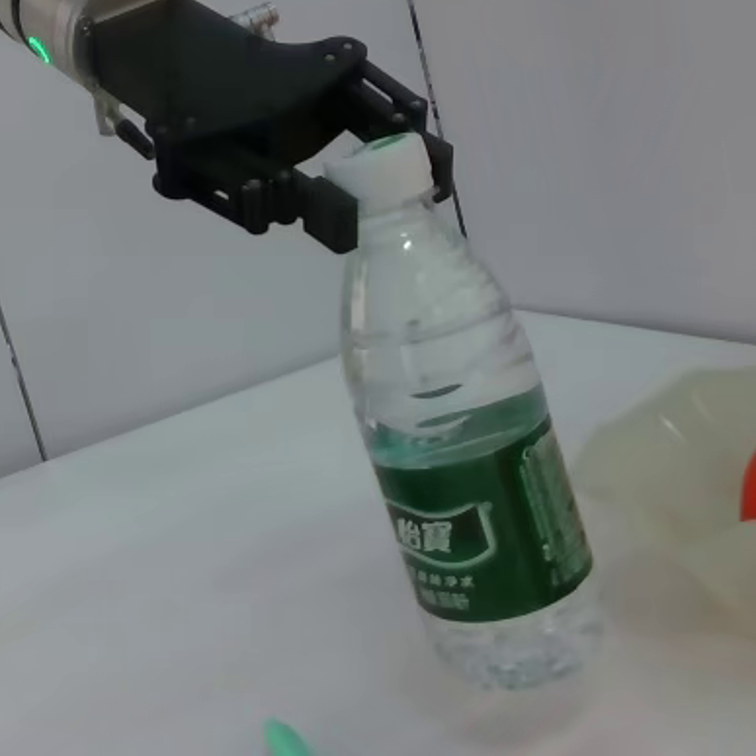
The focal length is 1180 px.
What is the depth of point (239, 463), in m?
0.808
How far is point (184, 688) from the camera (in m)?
0.519
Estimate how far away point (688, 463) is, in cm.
53.0
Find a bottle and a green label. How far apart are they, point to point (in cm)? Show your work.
Bottle: at (440, 374), depth ≈ 38.7 cm
Green label: at (489, 526), depth ≈ 38.9 cm
Difference across the image ≈ 5.3 cm
Depth difference = 38.9 - 38.7 = 0.2 cm
Distance = √(difference across the image² + depth difference²) = √(5.3² + 0.2²) = 5.3 cm
